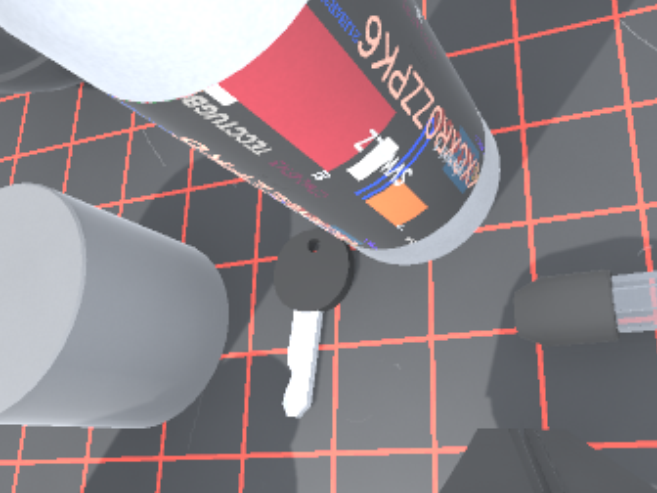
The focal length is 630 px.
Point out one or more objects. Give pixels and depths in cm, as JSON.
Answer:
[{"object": "key", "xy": [309, 298], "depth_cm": 17.4}, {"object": "cylinder", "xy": [61, 317], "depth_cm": 14.7}, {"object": "plug", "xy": [599, 306], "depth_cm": 12.8}]

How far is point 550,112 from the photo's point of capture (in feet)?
0.520

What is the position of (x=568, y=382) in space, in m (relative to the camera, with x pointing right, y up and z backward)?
(0.055, -0.031, -0.138)

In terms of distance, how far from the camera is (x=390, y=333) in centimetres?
16.3

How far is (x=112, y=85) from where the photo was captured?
0.092 m

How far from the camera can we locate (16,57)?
0.256 metres

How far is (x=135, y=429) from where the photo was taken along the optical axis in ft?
0.638

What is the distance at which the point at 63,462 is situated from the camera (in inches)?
8.03

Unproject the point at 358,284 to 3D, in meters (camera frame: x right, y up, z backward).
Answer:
(0.009, -0.010, -0.172)

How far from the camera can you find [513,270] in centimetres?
15.2

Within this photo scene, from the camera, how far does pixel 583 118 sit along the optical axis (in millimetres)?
153
